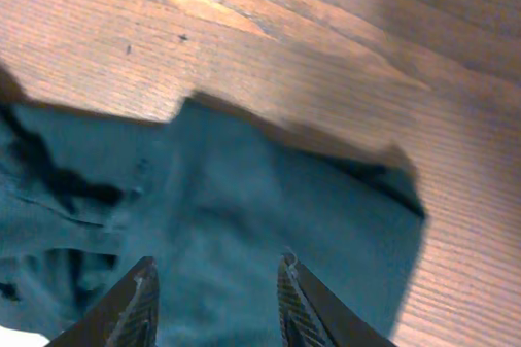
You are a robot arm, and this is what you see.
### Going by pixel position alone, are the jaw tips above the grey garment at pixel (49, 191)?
No.

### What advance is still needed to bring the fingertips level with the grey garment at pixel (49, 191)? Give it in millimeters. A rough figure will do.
About 107mm.

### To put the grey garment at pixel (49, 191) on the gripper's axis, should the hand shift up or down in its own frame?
Down.

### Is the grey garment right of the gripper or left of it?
Left!

